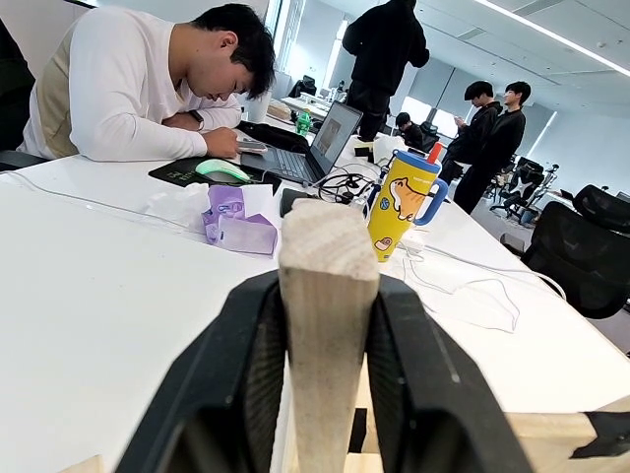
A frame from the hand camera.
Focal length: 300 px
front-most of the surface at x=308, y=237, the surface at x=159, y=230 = The surface at x=308, y=237.
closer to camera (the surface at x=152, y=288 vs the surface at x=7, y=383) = The surface at x=7, y=383.
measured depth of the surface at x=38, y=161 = 75 cm.
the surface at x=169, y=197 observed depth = 55 cm.
